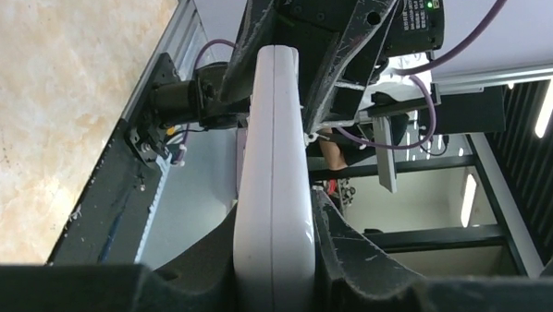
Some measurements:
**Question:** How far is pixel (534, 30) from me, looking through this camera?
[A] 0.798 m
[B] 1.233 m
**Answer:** A

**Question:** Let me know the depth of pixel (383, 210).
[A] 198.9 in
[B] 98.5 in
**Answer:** A

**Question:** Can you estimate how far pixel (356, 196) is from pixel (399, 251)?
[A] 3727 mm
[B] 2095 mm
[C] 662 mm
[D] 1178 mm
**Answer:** D

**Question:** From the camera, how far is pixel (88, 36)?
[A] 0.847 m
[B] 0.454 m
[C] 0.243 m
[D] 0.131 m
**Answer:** B

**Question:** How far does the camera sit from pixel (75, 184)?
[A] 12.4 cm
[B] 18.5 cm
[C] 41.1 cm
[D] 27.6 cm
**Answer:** C

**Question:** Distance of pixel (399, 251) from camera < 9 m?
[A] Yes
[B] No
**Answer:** A

